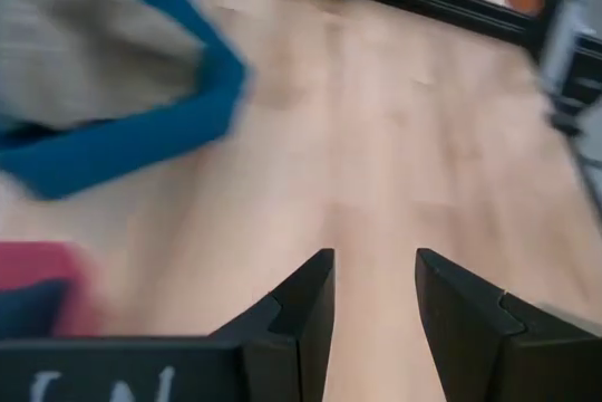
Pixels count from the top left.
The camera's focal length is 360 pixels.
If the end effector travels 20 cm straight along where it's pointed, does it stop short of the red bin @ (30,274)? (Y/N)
N.
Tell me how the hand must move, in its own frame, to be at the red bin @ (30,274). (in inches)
Left: 7.5 in / down: 2.1 in / forward: 3.2 in.
